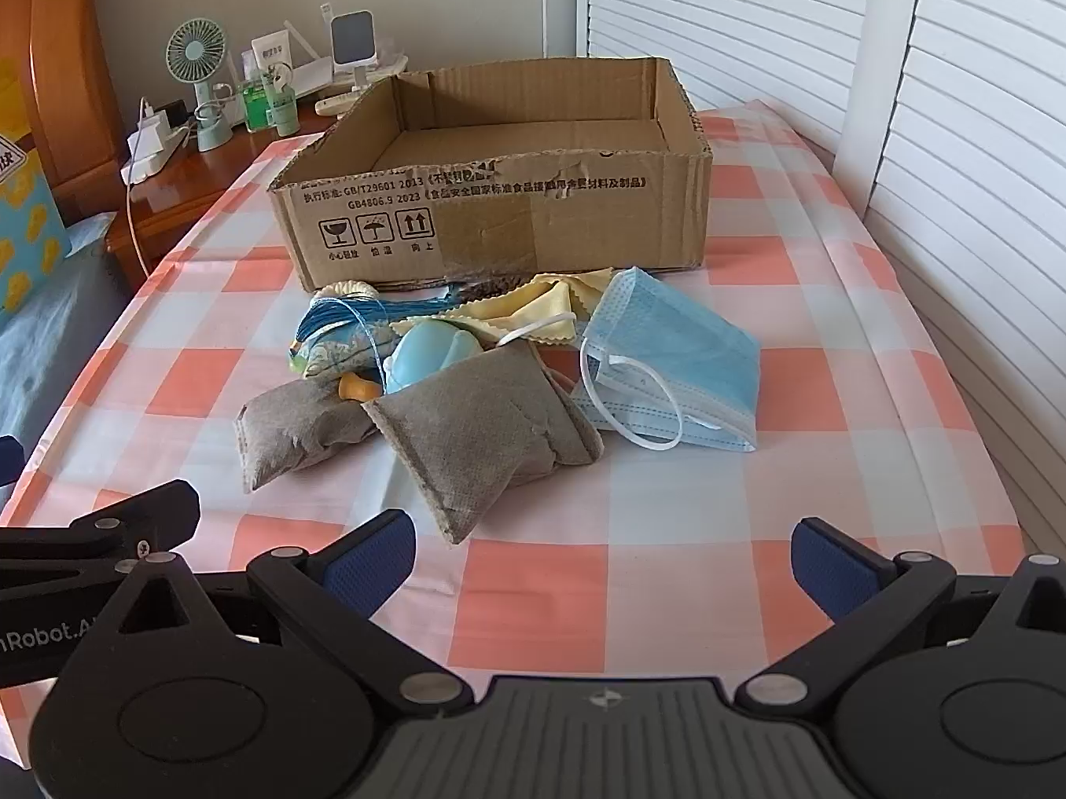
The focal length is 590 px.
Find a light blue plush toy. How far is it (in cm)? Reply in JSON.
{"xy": [428, 351], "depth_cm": 24.1}
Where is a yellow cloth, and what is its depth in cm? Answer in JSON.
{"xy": [538, 308], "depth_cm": 26.7}
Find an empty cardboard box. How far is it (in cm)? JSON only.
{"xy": [507, 214], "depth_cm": 31.2}
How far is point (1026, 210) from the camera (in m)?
0.310
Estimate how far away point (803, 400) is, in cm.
27.7
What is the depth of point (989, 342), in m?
0.376
